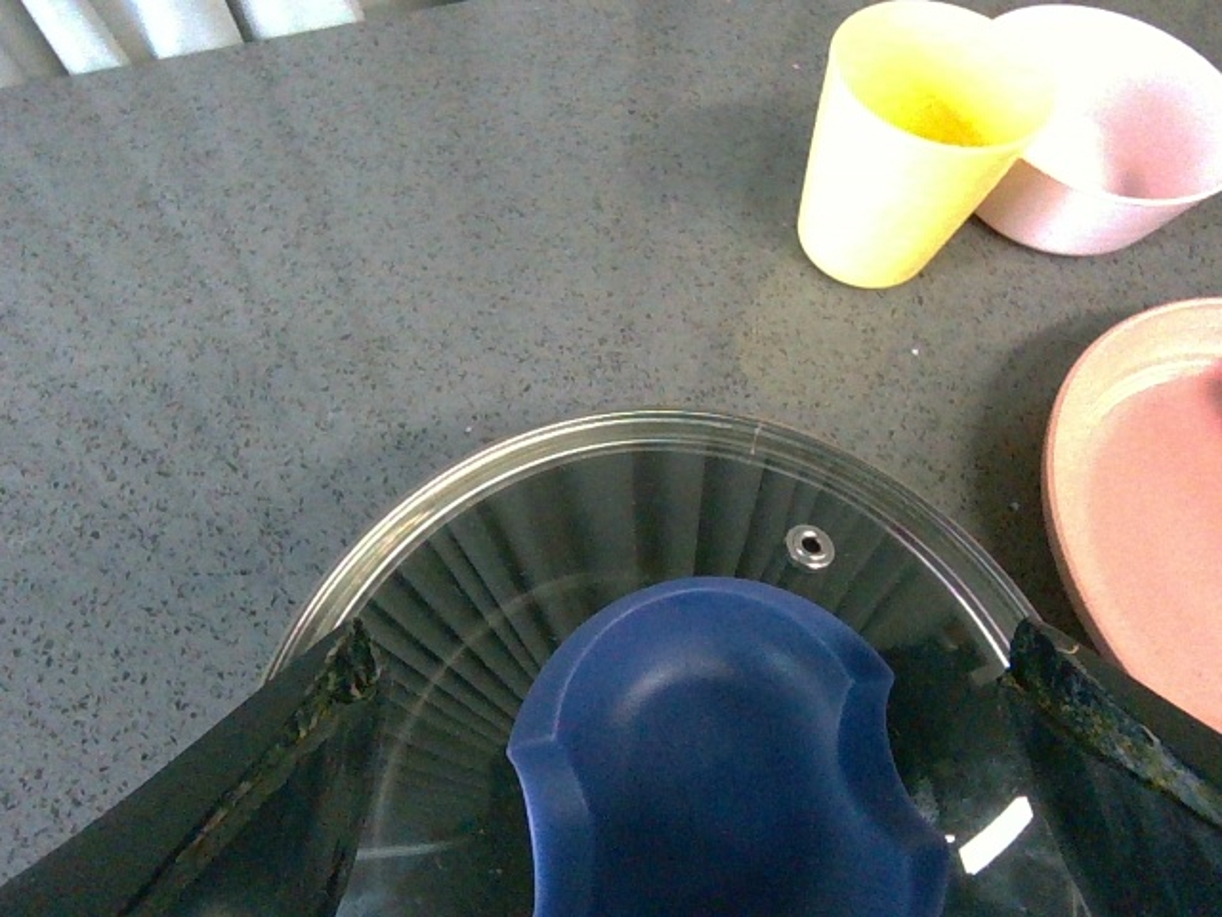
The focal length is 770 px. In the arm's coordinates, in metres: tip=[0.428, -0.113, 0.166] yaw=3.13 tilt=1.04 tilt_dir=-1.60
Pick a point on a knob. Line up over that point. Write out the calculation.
Knob: at (726, 765)
Where the gripper would land: (670, 645)
Offset right in the image ≈ 0.008 m
Offset up in the image ≈ -0.015 m
Image right, in the arm's axes = (cos(yaw), sin(yaw)) = (cos(3.13), sin(3.13)) = (-1.000, 0.012)
Image up, in the arm's axes = (-sin(yaw), cos(yaw)) = (-0.012, -1.000)
Move = offset right × image right + offset up × image up = 0.008 × (-1.000, 0.012) + (-0.015) × (-0.012, -1.000) = (-0.008, 0.015) m
New position = tip + move = (0.428, -0.113) + (-0.008, 0.015) = (0.420, -0.098) m
Length of the move = √((-0.008)² + 0.015²) = 0.017 m
Lined up already (within 0.02 m)? 0.017 < 0.02, so yes
